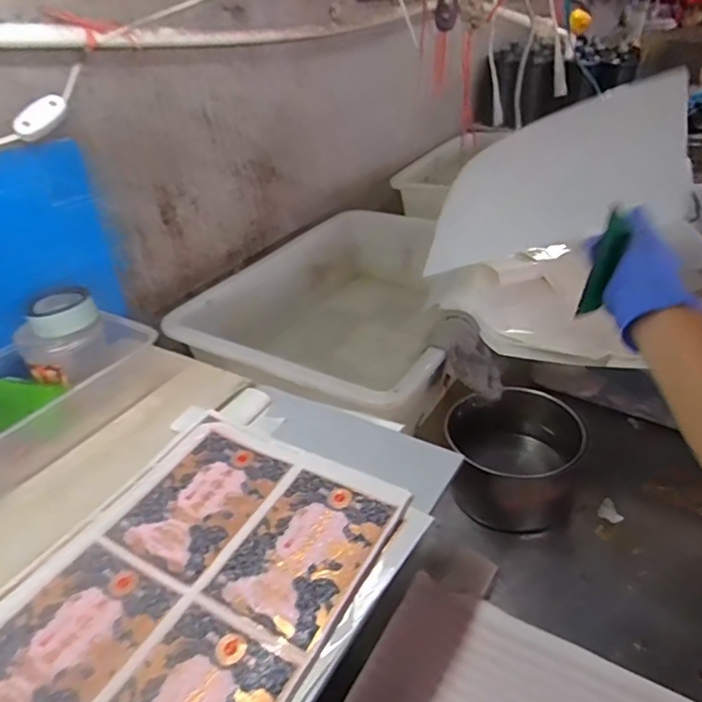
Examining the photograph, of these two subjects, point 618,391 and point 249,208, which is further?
point 249,208

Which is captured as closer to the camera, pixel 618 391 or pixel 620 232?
pixel 620 232

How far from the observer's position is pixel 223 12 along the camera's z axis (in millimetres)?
733

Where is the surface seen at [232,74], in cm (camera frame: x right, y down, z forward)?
(-16.6, -38.9, 76.9)

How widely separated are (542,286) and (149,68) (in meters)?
0.56

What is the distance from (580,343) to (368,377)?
0.975 ft

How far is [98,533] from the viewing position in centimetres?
44.5

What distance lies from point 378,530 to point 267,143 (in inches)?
26.57

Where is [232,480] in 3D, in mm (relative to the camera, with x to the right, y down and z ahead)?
(-106, 116, 490)

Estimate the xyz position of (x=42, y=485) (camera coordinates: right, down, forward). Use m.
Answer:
(-0.285, 0.124, 0.504)

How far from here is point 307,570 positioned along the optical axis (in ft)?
1.35

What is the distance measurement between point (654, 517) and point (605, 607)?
5.92 inches

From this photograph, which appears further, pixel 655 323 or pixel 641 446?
pixel 641 446

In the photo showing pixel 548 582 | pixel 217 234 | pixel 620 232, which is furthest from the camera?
pixel 217 234

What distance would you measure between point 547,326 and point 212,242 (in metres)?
0.49

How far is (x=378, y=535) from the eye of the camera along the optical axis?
1.403 ft

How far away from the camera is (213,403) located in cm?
59.2

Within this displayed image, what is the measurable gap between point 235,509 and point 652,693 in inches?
14.20

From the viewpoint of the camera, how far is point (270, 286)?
3.029ft

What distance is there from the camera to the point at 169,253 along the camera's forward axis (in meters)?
0.76

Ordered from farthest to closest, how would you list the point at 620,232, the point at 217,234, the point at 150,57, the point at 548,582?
1. the point at 217,234
2. the point at 150,57
3. the point at 548,582
4. the point at 620,232

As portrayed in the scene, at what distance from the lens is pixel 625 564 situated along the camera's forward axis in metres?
0.53

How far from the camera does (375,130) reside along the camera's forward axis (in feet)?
3.37
